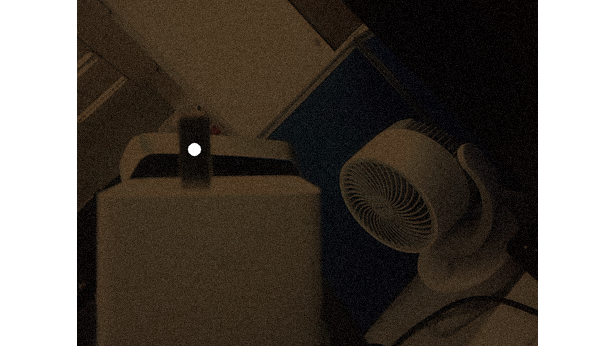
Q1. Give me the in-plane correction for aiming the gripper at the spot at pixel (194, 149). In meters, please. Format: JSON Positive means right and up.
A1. {"right_m": -0.005, "up_m": 0.031}

